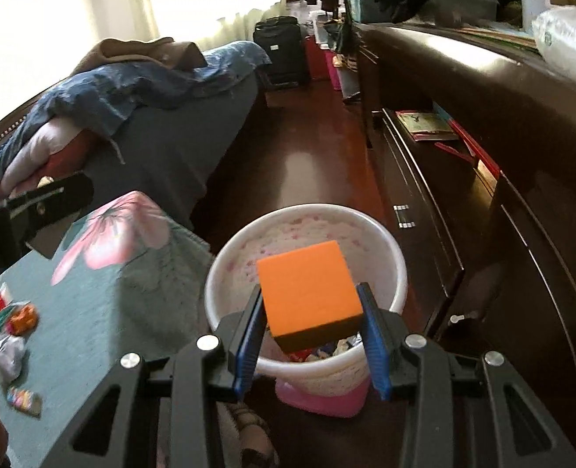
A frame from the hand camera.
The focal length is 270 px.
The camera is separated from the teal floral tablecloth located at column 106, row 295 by 204 mm.
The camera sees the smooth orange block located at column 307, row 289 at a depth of 100 mm.
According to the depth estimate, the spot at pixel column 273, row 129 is 1668 mm from the camera.
